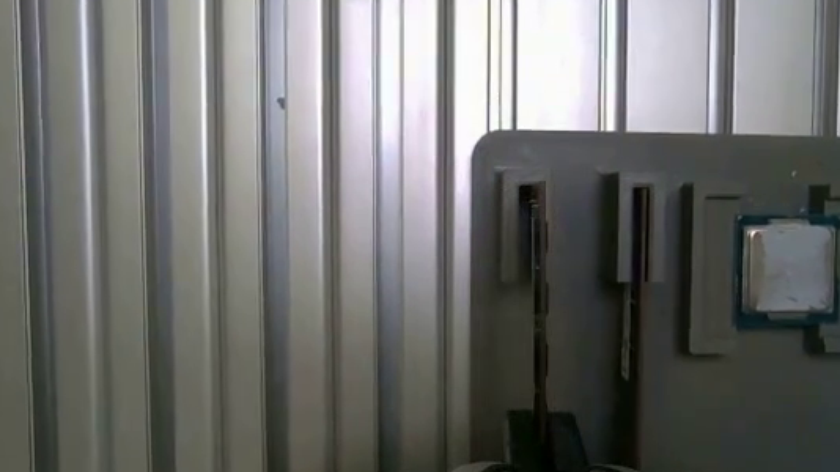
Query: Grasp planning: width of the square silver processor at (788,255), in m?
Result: Maybe 0.032m.
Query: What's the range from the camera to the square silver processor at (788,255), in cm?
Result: It's about 20.4cm away.
